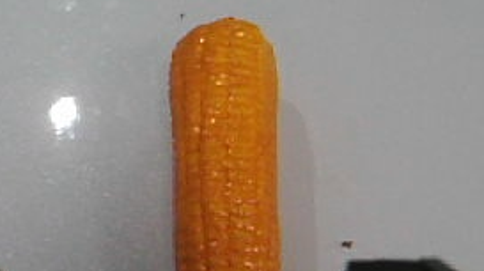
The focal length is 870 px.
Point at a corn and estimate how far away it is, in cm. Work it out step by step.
Pixel: (222, 68)
Edges: (175, 192), (275, 191)
Apparent span = sqrt((275 - 175)^2 + (192 - 191)^2) = 100 px
True span ≈ 3.7 cm
Distance from the camera = focal length * true span / apparent span = 870 * 3.7 / 100 = 32.2 cm
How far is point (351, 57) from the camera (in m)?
0.386
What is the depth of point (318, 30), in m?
0.395
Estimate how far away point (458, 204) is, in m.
0.346
